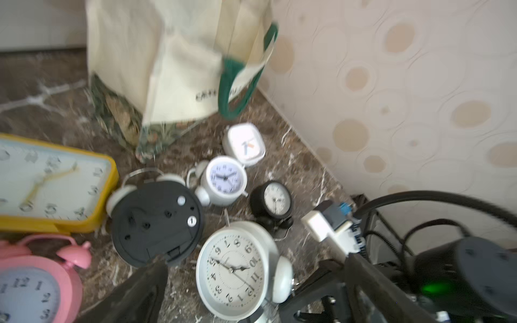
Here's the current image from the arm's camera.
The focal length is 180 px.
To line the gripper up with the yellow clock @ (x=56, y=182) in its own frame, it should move 0.269 m to the left and 0.045 m down.
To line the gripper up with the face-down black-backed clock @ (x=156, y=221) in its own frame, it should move 0.142 m to the left and 0.100 m down.
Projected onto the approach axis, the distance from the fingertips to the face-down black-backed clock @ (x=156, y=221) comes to 0.132 m.
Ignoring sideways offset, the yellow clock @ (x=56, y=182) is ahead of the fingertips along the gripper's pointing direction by 0.142 m.
